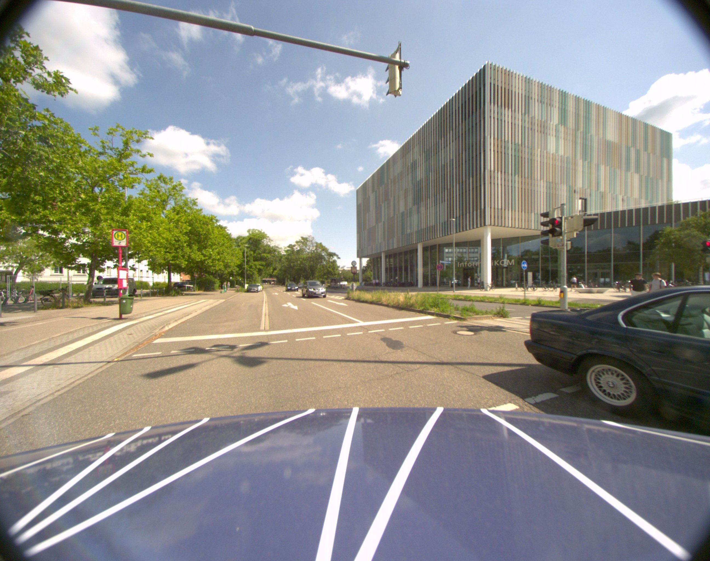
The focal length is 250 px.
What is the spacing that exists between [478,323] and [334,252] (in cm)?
6971

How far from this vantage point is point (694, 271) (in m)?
16.9

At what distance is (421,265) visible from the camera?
146ft

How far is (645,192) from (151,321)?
68648 mm

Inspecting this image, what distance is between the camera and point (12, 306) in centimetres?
1641

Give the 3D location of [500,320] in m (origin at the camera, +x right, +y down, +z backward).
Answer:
(2.44, 0.63, -4.22)

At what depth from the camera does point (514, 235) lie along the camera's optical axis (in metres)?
37.9

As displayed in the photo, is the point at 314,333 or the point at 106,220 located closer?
the point at 314,333

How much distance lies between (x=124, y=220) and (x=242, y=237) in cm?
5390

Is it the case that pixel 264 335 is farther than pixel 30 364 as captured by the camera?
Yes

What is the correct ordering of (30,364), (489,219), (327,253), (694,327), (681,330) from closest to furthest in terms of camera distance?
(681,330) < (694,327) < (30,364) < (489,219) < (327,253)

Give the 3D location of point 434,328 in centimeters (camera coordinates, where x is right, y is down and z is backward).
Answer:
(267, 152, -849)

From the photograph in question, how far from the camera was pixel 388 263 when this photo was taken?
64.0 m

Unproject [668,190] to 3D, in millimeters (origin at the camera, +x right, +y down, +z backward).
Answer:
(57039, -16865, -45565)

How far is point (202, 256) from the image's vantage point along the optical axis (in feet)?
84.1

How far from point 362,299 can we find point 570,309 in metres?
14.1

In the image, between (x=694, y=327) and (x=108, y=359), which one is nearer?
(x=694, y=327)

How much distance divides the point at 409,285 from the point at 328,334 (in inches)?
1701

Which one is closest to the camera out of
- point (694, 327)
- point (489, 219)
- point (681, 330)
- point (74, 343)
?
point (681, 330)

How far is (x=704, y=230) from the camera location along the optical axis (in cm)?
1615

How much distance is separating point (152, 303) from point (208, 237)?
42.0 ft

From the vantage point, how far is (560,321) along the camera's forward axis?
3.37m

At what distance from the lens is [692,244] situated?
1585 cm
